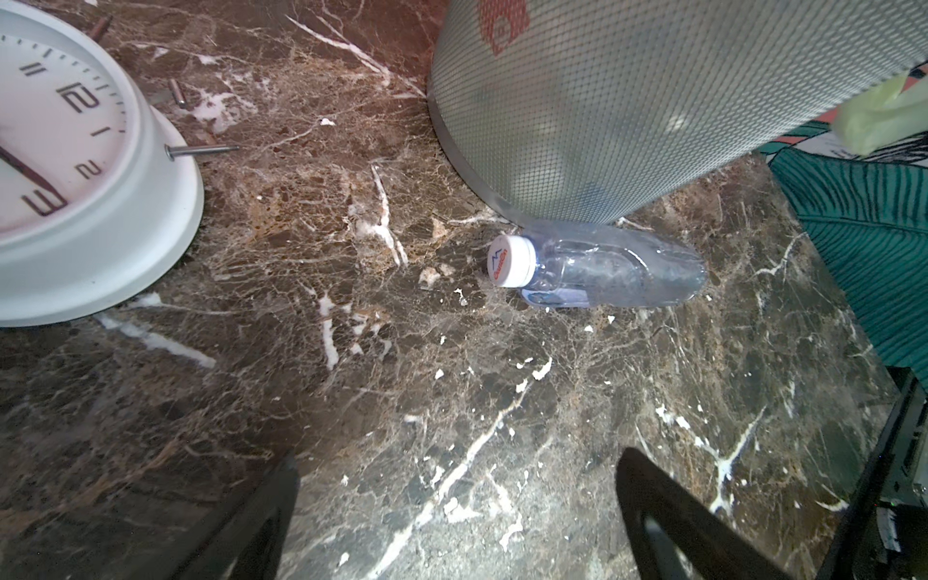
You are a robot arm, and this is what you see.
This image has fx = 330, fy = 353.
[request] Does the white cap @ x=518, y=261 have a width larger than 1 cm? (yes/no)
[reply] Yes.
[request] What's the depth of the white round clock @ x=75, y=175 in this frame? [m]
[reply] ~0.124 m.
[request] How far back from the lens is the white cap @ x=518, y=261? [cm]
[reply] ~19.9 cm.
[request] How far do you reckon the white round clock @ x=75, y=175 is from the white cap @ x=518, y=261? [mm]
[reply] ~201 mm.
